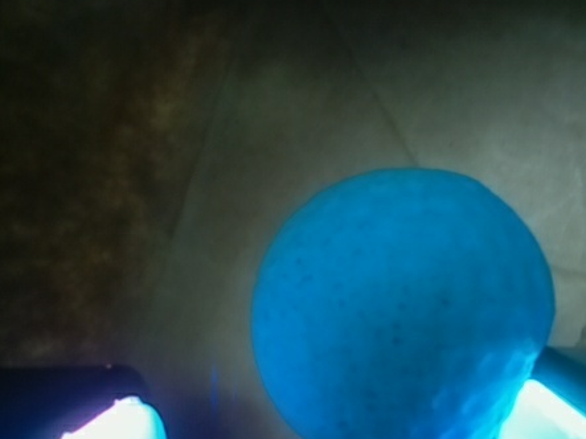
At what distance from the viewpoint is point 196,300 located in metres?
0.096

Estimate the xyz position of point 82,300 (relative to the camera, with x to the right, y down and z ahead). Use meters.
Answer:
(-0.046, 0.018, 0.095)

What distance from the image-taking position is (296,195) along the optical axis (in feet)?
0.295

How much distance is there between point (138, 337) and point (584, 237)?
92mm

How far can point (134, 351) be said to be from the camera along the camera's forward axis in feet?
0.328

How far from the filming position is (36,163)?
8.1 centimetres

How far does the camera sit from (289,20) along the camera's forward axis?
0.318 feet

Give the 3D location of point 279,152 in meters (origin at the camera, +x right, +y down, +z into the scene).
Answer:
(-0.003, -0.014, 0.093)

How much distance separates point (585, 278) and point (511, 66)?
0.039 meters

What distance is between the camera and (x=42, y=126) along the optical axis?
0.258ft

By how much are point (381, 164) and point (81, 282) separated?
6.8 cm

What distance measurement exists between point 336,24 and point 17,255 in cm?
7.9

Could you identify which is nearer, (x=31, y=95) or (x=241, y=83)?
(x=31, y=95)

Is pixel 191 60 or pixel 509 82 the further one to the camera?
pixel 191 60

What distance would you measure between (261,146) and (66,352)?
62 millimetres

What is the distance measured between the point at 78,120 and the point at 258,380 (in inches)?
2.42

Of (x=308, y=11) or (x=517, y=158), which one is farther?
(x=308, y=11)

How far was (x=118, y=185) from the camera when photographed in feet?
0.314

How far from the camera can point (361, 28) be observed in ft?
0.293

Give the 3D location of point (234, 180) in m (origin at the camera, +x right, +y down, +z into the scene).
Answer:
(-0.013, -0.009, 0.096)

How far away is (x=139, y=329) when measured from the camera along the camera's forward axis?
10.0cm
